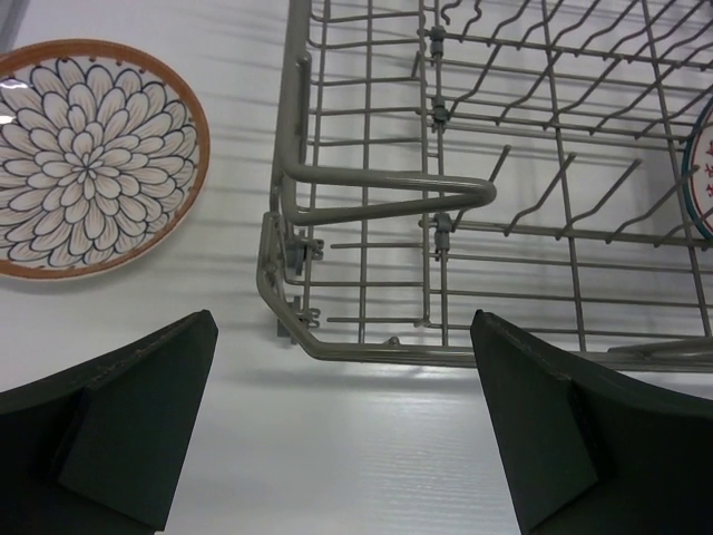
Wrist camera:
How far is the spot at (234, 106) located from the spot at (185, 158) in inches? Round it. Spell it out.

Three inches

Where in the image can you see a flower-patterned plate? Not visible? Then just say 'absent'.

(84, 162)

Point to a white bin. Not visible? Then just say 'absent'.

absent

